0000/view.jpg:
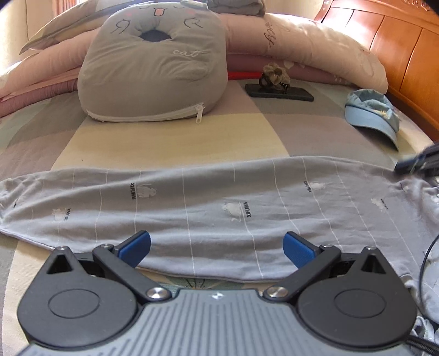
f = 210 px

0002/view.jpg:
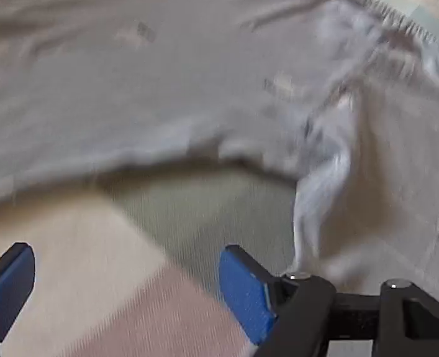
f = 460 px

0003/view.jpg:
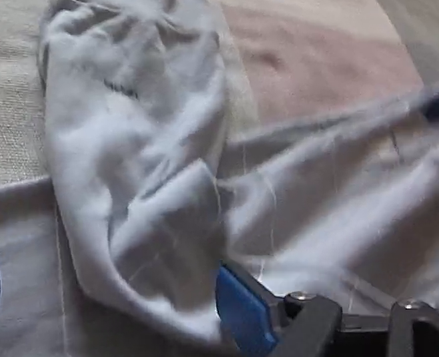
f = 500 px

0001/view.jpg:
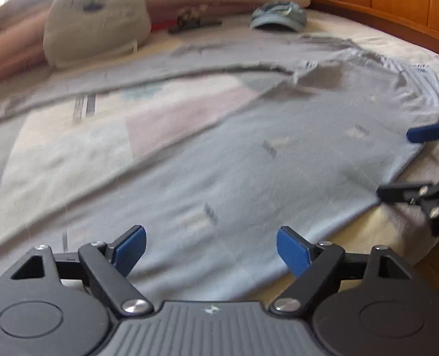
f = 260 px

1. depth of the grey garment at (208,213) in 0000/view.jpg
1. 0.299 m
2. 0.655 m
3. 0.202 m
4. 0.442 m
3.
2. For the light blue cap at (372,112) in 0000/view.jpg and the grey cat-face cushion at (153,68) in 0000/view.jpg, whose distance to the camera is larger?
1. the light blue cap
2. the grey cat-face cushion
1.
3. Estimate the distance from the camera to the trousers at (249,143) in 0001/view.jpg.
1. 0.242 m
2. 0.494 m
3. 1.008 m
1.
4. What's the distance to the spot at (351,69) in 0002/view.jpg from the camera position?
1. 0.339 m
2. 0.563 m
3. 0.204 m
1.
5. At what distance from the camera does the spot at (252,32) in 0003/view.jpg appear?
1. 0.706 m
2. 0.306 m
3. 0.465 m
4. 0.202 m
2.
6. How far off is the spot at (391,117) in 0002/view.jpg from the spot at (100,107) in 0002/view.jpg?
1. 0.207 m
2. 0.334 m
1.
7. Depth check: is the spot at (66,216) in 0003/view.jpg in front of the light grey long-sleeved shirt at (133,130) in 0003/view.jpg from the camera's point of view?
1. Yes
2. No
1.
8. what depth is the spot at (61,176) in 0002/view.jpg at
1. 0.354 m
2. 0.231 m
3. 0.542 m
2.
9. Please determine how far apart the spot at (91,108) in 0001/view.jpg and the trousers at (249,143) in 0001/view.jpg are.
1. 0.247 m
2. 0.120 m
1.
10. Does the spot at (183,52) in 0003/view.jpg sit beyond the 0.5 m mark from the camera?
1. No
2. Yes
1.
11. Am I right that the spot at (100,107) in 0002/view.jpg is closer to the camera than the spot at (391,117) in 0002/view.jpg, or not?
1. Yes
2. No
1.
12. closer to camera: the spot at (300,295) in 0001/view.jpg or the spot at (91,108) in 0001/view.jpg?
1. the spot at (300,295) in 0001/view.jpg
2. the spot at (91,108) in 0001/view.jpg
1.
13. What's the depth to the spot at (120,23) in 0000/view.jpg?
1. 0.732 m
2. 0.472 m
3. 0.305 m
3.
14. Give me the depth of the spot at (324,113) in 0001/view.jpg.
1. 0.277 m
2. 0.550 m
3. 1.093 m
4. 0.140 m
1.
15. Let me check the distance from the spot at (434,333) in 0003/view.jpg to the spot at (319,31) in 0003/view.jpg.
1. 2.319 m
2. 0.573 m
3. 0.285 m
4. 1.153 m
3.
